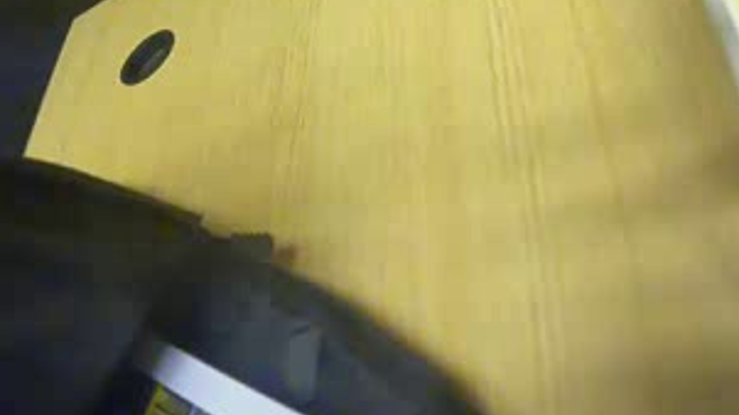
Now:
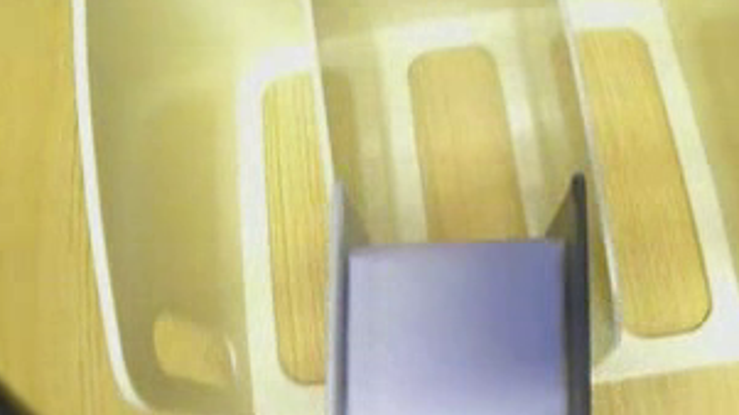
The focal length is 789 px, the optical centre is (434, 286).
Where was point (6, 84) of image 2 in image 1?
[391, 30]
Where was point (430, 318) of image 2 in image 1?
moved
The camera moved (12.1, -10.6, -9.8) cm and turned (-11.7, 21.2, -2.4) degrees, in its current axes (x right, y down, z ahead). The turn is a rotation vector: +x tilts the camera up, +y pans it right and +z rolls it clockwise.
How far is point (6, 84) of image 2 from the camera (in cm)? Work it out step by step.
In image 1: (391, 30)
Lens distortion: too large to triangulate
Depth by eye: about 46.3 cm
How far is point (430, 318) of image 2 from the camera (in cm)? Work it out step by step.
In image 1: it moved, so can't triangulate
Depth by eye: about 11.2 cm
